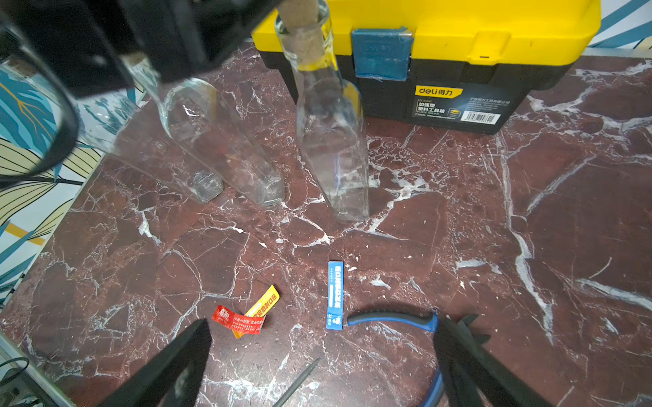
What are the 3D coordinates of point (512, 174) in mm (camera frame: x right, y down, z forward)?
(264, -34, 314)

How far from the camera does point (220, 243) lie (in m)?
0.381

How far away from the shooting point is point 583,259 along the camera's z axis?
0.867 feet

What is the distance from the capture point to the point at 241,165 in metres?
0.277

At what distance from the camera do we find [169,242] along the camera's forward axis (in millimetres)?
405

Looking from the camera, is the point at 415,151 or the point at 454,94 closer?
the point at 454,94

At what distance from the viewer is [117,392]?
62mm

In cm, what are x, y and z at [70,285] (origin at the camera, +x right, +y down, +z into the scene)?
(-46.1, 14.7, 42.2)

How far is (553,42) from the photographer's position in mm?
200

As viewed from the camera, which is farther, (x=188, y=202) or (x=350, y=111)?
(x=188, y=202)

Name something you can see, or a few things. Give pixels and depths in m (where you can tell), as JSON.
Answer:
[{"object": "yellow toolbox", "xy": [423, 21], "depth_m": 0.231}, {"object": "blue label", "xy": [334, 294], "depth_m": 0.312}, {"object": "clear corked bottle", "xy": [329, 140]}, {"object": "counter", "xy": [529, 247], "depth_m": 0.280}]

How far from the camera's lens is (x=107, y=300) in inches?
15.45

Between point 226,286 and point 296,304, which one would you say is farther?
point 226,286

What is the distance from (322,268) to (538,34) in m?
0.322

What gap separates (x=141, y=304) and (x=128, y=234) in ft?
0.436

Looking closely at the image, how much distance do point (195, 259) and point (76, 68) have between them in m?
0.383

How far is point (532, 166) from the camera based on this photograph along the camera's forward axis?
1.021ft

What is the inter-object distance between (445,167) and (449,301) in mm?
173
